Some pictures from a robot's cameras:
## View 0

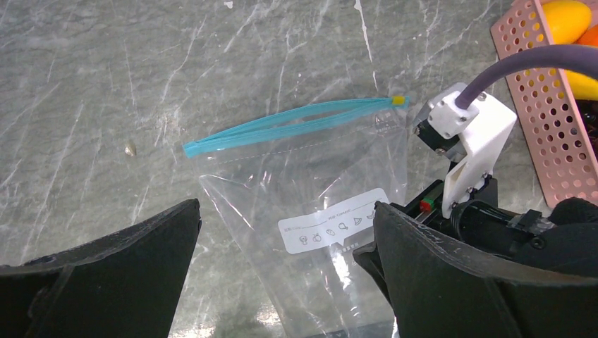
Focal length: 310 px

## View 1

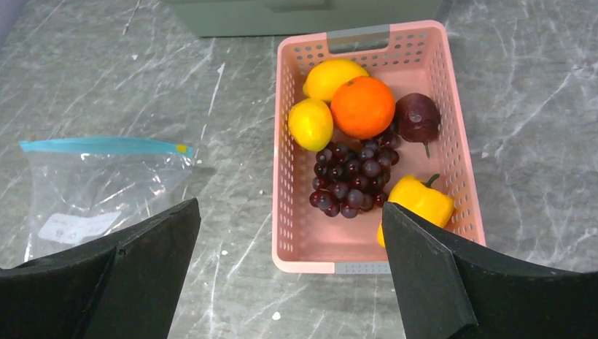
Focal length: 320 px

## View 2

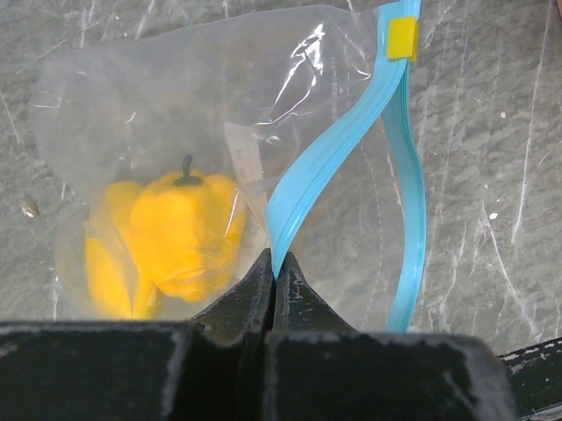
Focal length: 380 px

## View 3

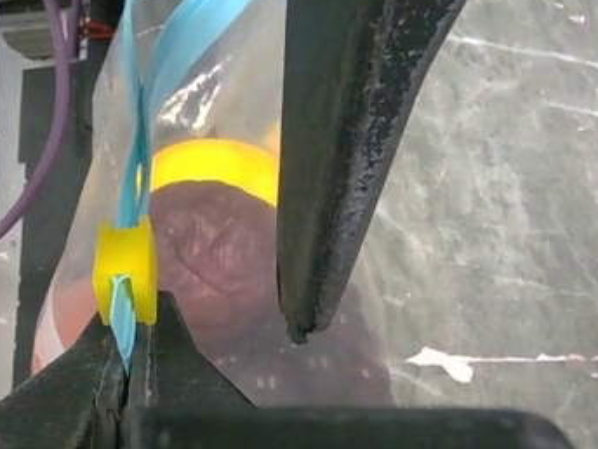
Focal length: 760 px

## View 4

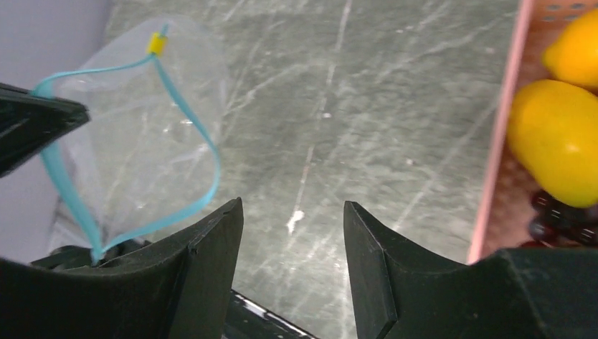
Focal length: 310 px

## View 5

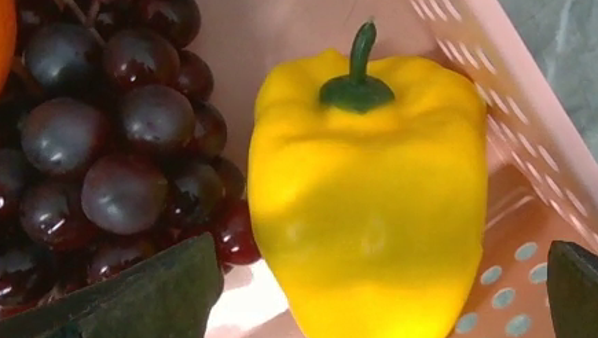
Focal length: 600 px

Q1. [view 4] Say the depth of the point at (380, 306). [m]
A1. 0.077 metres.

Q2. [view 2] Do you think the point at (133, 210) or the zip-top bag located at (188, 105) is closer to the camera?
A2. The point at (133, 210).

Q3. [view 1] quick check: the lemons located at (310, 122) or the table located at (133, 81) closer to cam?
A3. The lemons.

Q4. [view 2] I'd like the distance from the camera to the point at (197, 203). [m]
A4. 0.241 metres.

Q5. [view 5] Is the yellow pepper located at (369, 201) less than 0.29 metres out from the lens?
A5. Yes.

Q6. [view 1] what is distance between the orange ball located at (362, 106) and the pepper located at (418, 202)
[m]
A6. 0.121 metres.

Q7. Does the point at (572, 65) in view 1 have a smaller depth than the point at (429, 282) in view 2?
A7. No.

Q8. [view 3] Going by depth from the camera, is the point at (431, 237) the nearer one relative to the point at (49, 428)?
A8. No.

